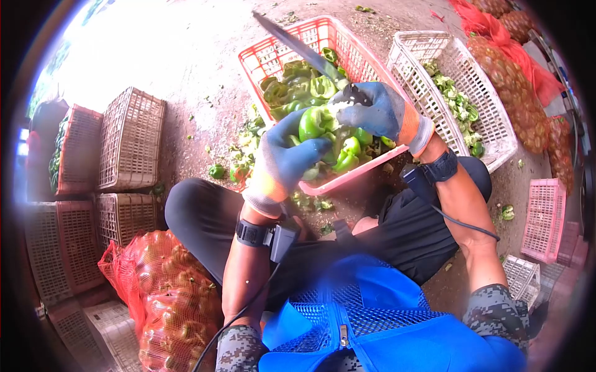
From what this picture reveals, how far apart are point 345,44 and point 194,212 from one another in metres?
0.637

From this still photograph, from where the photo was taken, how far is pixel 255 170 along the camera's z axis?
0.247 metres

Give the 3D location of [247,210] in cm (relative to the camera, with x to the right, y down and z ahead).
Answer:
(-7.9, 1.6, 25.6)

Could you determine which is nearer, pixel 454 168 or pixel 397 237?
pixel 454 168

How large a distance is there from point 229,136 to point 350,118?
2.118 ft

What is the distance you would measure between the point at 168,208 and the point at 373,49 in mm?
1008

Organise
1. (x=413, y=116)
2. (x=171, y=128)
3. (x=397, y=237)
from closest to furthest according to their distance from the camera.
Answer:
(x=413, y=116) → (x=397, y=237) → (x=171, y=128)

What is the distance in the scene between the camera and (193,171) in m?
0.751

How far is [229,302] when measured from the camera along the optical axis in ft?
0.929

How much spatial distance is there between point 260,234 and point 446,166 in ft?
0.944

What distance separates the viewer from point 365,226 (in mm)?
579

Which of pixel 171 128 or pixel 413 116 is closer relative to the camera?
pixel 413 116

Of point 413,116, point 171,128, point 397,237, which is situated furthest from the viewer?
point 171,128

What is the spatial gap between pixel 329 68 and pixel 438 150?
1.999 ft

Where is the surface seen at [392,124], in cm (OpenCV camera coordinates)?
(11.2, -9.4, 21.1)

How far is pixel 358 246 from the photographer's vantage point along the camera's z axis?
361mm

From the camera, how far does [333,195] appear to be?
0.696 metres

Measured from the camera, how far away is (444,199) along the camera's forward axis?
0.255 meters

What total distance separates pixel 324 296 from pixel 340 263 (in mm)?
77

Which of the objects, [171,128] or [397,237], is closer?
[397,237]

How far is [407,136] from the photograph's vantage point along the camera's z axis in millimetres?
219

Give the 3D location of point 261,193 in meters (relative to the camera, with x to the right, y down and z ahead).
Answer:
(-0.055, -0.007, 0.242)

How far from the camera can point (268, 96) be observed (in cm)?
52.9
